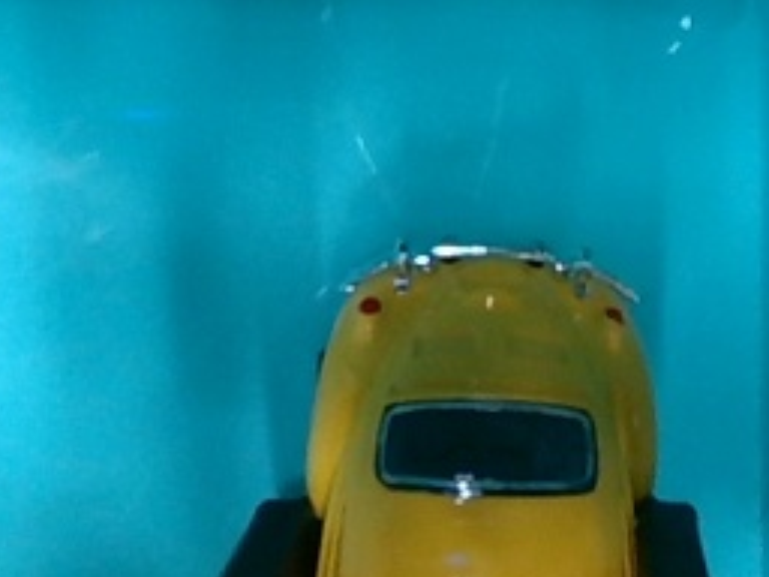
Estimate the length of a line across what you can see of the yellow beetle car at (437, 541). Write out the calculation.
Actual size ~ 3.5 cm
Edges: (323, 539), (633, 547)
Size in pixels = sqrt((633 - 323)**2 + (547 - 539)**2) = 310 px
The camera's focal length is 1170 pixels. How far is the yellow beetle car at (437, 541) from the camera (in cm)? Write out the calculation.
Distance = focal length * actual size / size in pixels = 1170 * 3.5 / 310 = 13.2 cm
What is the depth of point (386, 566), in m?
0.127
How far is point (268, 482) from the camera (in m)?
0.168
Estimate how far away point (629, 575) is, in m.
0.135
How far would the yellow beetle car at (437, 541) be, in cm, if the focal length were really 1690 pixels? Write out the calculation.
Distance = focal length * actual size / size in pixels = 1690 * 3.5 / 310 = 19.1 cm
